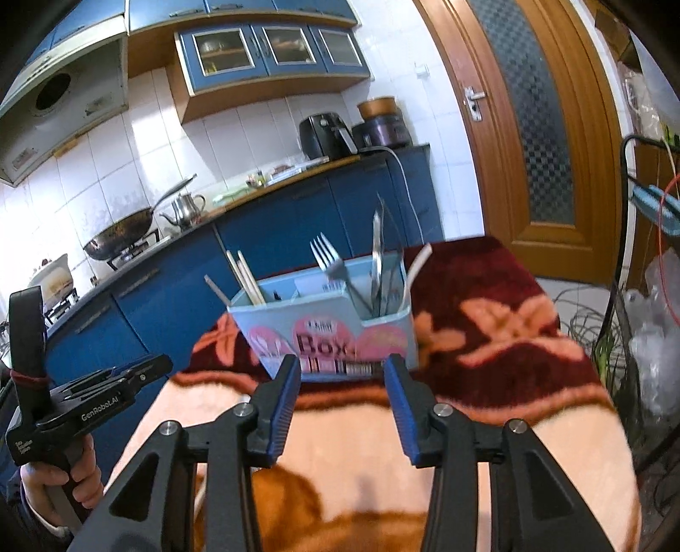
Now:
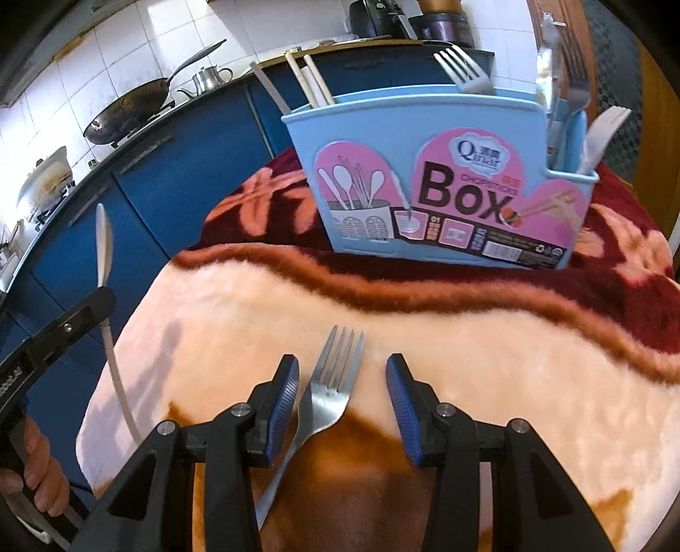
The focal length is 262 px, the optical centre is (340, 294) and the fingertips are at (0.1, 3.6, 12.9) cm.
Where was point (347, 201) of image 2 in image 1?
[268, 354]
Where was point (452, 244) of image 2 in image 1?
[327, 371]
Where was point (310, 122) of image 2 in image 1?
[240, 315]
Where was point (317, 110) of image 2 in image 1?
[242, 309]
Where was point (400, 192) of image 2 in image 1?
[290, 349]
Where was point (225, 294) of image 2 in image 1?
[210, 405]
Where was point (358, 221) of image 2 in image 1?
[276, 362]
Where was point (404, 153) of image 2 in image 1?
[287, 330]
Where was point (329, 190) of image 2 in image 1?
[258, 348]
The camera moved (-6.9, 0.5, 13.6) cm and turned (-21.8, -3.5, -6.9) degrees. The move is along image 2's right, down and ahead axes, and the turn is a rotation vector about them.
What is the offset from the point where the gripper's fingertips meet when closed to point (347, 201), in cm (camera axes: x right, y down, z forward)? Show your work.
Match in image 1: (268, 354)
Lens distortion: too large to triangulate
Estimated depth: about 15.7 cm
Right of the camera: about 0.4 cm
Down from the camera: about -5.9 cm
From the fingertips = (right, down, depth) - fingertips = (0.4, -5.9, 15.7) - (0.1, 3.6, 12.9) = (0.3, -9.5, 2.8) cm
Between the fingers? no
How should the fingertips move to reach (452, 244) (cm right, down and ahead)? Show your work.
Match in image 1: (327, 371)
Lens distortion: too large to triangulate
Estimated depth: about 15.0 cm
Right of the camera: about 6.9 cm
Down from the camera: about -3.1 cm
From the fingertips = (right, down, depth) - fingertips = (6.9, -3.1, 15.0) - (0.1, 3.6, 12.9) = (6.8, -6.7, 2.1) cm
Between the fingers? no
